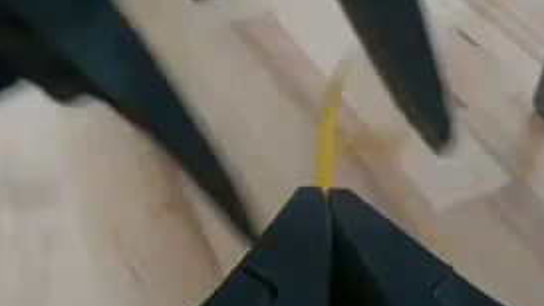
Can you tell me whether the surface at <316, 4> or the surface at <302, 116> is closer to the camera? The surface at <302, 116>.
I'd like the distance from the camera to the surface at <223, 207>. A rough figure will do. 13 cm.
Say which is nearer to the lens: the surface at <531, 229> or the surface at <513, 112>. The surface at <531, 229>.
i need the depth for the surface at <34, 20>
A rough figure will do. 13 cm.
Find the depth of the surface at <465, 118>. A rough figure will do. 32 cm.
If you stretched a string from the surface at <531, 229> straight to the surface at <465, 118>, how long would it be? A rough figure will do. 7 cm.
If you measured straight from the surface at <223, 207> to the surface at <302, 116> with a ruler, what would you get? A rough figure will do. 20 cm.
